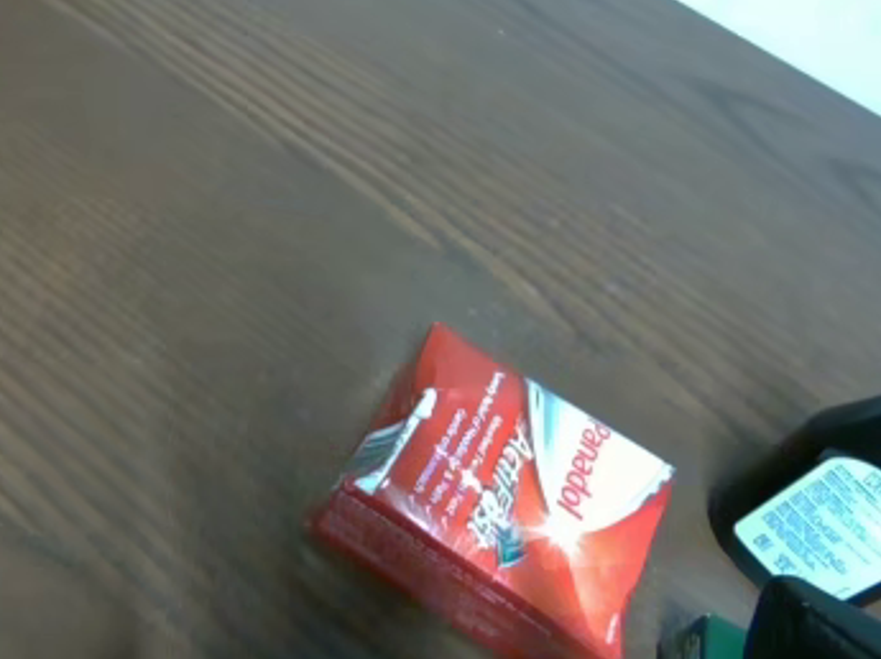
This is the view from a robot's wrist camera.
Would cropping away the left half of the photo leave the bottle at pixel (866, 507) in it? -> Yes
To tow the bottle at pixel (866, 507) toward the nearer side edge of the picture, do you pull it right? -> Yes
